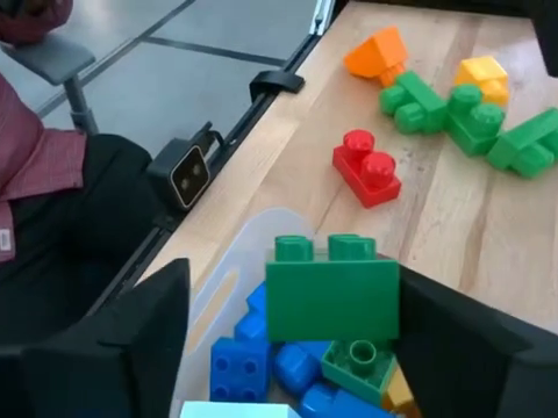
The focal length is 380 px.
The off-center distance of the green brick @ (331, 296) from the gripper centerline is 8mm to the right.
